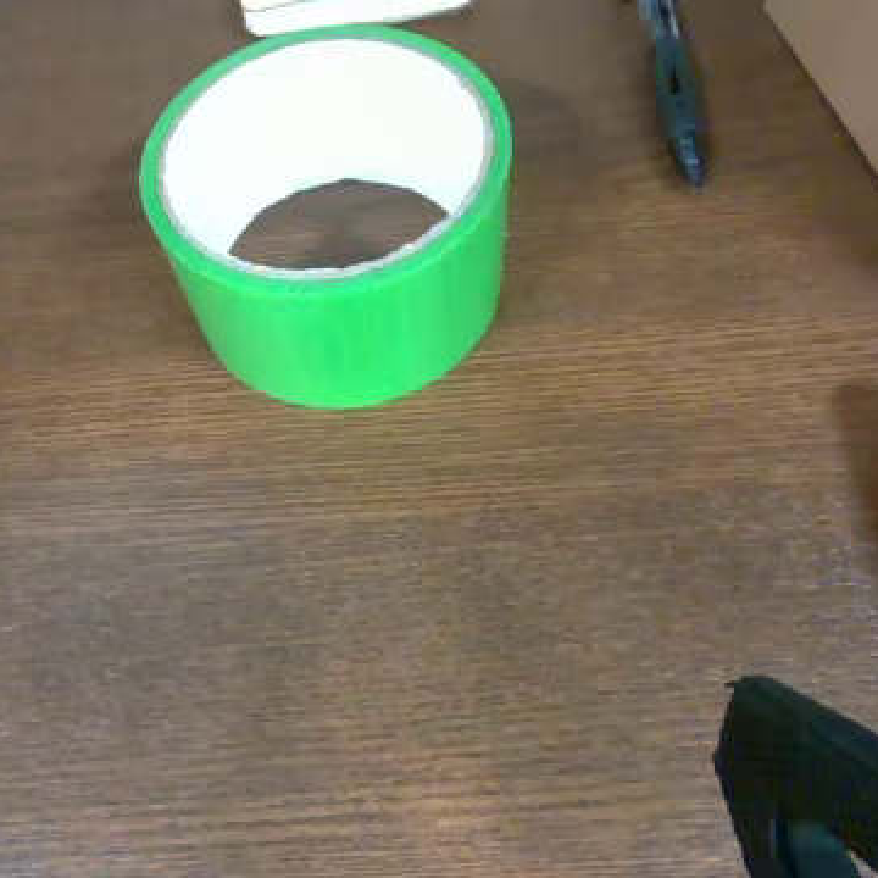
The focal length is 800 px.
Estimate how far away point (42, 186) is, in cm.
26.4
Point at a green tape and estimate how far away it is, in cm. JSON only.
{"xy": [330, 106], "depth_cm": 22.3}
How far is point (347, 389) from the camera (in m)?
0.204
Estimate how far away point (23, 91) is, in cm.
28.8
